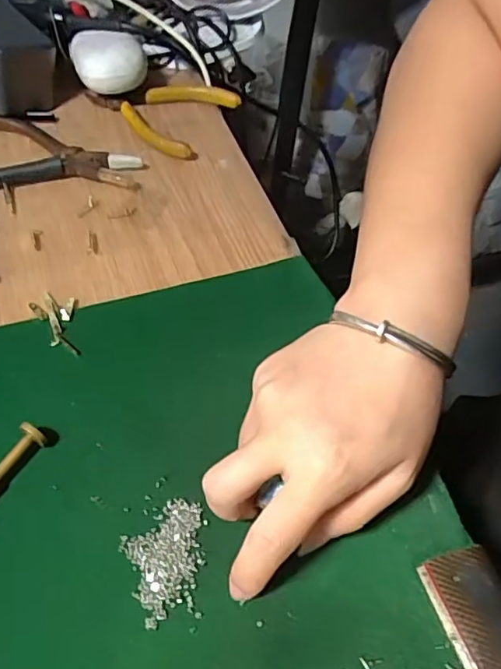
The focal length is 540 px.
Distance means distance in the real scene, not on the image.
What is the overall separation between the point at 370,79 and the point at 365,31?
0.493 feet

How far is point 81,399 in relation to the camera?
0.285m

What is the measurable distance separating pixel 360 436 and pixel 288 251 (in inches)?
7.27

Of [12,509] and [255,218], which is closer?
[12,509]

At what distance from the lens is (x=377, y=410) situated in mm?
217

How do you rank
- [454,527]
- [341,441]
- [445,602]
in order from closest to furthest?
[341,441]
[445,602]
[454,527]

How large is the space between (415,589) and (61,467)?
17.9 centimetres

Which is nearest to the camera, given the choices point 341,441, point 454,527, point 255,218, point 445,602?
point 341,441

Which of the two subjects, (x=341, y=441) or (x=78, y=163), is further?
(x=78, y=163)

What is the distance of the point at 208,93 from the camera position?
0.467 meters

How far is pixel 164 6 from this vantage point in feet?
1.741

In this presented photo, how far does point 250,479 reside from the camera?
217 mm

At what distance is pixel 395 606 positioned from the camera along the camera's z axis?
0.768ft

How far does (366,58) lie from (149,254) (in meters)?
1.123

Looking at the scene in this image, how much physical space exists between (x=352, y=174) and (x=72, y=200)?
1087 millimetres

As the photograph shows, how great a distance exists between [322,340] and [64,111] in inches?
13.17

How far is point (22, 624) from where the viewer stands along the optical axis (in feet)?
0.691

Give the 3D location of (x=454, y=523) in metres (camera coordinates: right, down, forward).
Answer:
(0.095, 0.092, 0.259)

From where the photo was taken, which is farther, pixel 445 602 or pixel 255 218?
pixel 255 218

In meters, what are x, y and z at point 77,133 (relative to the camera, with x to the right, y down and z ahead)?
(-0.140, -0.152, 0.440)

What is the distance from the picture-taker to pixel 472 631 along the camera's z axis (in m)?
0.226

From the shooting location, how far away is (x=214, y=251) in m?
0.370

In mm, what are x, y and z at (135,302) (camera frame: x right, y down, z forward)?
(-73, -17, 335)
